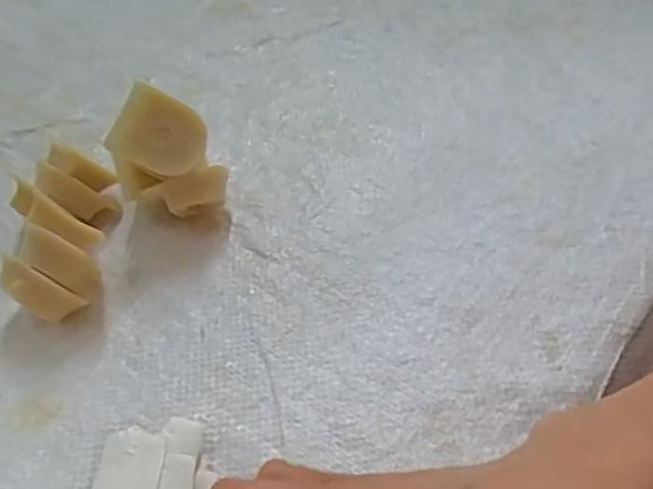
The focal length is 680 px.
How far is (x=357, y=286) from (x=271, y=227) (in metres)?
0.065

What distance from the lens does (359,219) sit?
38.6cm

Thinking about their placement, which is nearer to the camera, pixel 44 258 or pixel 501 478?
pixel 501 478

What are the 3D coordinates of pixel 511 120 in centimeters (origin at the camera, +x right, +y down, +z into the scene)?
(12.0, -8.1, 44.3)

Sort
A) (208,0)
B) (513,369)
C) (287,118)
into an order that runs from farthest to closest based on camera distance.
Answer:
(208,0) → (287,118) → (513,369)

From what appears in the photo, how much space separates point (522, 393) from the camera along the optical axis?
0.983ft

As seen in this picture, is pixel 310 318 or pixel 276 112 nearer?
pixel 310 318

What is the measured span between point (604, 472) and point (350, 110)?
310 mm

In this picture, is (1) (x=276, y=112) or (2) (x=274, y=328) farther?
(1) (x=276, y=112)

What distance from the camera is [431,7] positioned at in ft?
1.836

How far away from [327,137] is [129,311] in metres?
0.173

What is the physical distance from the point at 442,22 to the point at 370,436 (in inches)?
14.65

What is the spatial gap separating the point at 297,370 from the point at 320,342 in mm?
19

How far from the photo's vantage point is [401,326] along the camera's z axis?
13.09 inches

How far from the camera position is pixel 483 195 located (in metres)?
0.397

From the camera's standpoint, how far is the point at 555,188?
1.289ft

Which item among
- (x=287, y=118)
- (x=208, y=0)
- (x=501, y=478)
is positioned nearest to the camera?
(x=501, y=478)

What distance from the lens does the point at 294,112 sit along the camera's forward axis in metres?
0.465

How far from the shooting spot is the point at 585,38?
1.690 feet

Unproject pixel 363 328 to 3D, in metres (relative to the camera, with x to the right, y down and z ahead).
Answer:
(0.018, 0.041, 0.334)

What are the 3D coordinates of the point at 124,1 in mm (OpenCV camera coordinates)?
(-178, -214, 601)

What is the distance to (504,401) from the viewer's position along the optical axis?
0.298m

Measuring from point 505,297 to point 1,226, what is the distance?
28.8 cm
